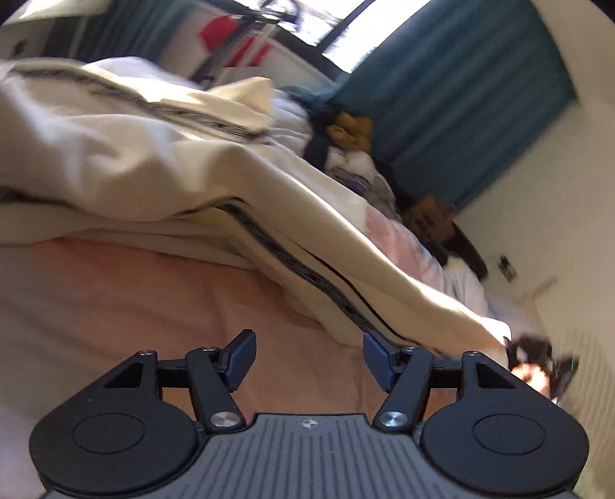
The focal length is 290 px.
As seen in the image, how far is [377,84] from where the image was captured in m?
1.302

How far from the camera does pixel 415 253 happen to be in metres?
0.735

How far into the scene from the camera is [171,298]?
7.96 inches

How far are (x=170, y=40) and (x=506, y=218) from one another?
244.1cm

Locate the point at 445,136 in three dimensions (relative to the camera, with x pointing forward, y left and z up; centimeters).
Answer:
(160.8, -89.9, 87.4)

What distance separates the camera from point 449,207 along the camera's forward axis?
1.690 m

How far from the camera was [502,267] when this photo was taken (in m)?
1.569

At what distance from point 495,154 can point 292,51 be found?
62.98 inches

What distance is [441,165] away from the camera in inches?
69.40

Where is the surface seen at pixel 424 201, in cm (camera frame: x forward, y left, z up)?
(172.6, -74.4, 42.8)

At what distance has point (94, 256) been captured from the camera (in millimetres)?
175

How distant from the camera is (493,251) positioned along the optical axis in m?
1.675

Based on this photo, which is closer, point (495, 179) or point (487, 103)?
point (487, 103)

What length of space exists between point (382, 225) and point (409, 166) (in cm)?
130.5

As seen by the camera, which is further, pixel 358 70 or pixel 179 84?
pixel 358 70

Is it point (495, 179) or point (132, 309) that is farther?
point (495, 179)

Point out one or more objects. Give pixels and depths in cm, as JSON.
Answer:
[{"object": "pink bed", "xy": [127, 303], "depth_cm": 17.5}]

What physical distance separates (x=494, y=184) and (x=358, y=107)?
4.258 feet
